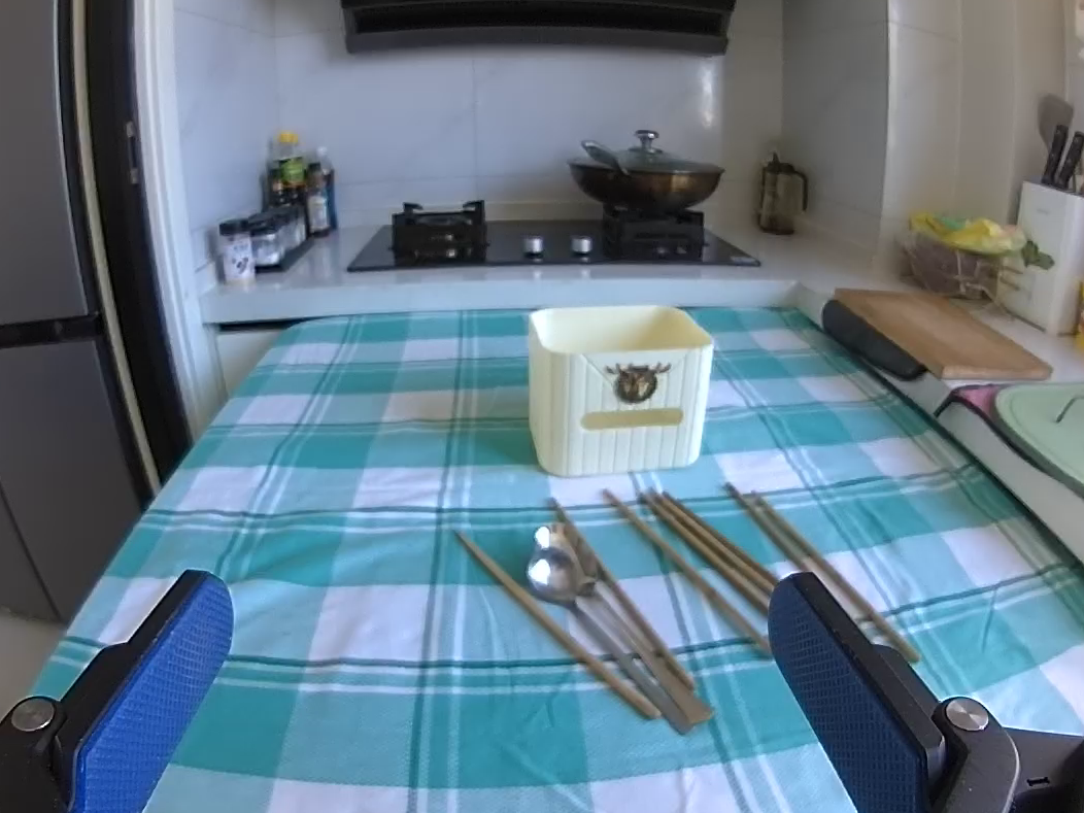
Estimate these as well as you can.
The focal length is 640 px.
width of the cream utensil holder at (615, 380) in scene (inches)	6.5
direct distance the fridge at (14, 427)–the cream utensil holder at (615, 380) (inches)	46.8
